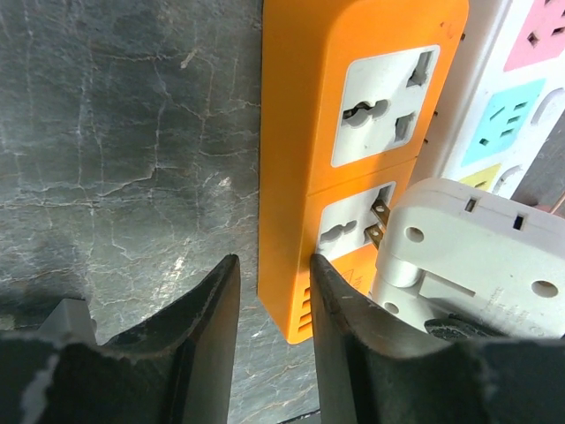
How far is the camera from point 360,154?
0.124 metres

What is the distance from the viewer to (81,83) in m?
0.096

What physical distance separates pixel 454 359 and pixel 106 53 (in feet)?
0.328

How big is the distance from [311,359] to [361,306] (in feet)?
0.795

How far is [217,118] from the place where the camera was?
12.3cm

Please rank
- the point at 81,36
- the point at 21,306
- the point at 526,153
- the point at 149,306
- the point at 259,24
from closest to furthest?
the point at 81,36
the point at 259,24
the point at 21,306
the point at 149,306
the point at 526,153

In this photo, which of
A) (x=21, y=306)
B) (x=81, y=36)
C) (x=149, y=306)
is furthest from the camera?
(x=149, y=306)

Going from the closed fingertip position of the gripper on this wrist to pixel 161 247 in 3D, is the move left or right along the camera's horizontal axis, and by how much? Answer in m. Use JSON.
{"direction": "left", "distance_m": 0.043}

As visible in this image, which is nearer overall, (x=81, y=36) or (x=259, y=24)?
(x=81, y=36)

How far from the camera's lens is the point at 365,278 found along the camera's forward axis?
0.179 metres

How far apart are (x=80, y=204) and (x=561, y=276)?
0.139m

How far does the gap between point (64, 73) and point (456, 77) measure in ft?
0.398

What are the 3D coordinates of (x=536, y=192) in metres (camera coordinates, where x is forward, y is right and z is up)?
(0.331, 0.220, 0.017)

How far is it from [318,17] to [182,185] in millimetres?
71

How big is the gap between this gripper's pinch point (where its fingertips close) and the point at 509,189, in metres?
0.143

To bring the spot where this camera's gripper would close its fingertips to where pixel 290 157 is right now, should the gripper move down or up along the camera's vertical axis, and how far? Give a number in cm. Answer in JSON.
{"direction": "up", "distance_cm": 3.7}

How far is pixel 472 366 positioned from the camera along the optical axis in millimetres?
33

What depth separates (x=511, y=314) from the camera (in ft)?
0.370

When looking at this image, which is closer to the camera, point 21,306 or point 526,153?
point 21,306

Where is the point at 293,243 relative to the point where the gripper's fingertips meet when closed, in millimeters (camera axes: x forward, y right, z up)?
(-8, 8, 8)

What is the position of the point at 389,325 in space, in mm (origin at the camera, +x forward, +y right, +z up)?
(80, 22, -24)

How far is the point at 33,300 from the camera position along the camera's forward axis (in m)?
0.132

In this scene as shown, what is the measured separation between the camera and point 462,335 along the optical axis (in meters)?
0.123

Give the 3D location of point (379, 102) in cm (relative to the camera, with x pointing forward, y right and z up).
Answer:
(11.9, 3.0, 3.4)

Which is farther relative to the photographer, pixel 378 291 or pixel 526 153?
pixel 526 153

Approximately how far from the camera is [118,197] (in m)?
0.123

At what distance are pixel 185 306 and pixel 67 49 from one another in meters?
0.068
